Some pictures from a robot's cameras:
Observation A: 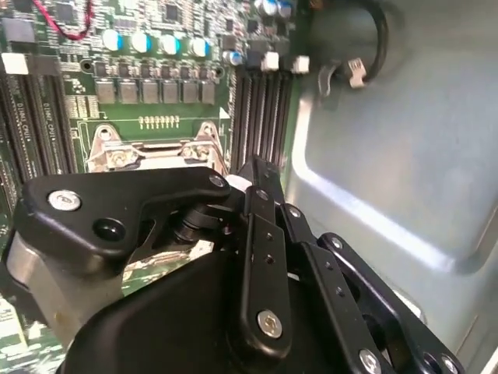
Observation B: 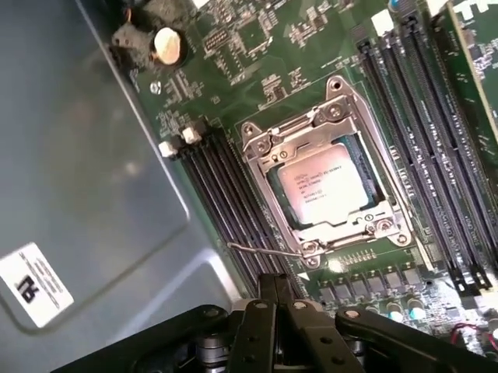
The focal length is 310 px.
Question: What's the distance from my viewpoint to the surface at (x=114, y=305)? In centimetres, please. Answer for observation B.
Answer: The surface at (x=114, y=305) lies at roughly 14.6 cm from the camera.

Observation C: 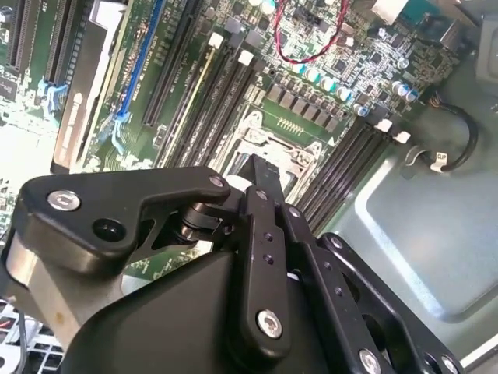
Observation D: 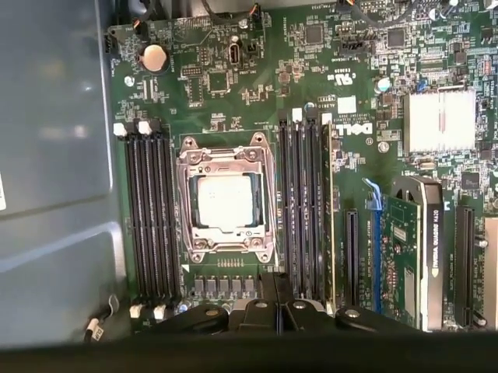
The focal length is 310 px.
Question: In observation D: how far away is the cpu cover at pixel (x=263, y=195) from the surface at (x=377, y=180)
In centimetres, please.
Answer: The estimated distance from the cpu cover at pixel (x=263, y=195) to the surface at (x=377, y=180) is 8.7 cm.

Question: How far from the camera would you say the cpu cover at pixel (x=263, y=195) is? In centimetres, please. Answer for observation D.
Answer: The depth of the cpu cover at pixel (x=263, y=195) is 23.8 cm.

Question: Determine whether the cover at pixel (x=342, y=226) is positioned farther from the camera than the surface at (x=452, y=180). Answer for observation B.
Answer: yes

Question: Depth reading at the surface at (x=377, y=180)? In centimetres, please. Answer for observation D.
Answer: Looking through the camera, the surface at (x=377, y=180) is about 23.1 cm away.

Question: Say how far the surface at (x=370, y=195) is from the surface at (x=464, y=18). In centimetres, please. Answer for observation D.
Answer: From the surface at (x=370, y=195) to the surface at (x=464, y=18) it is 13.9 cm.

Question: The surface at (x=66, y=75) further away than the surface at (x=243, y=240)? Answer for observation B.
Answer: no

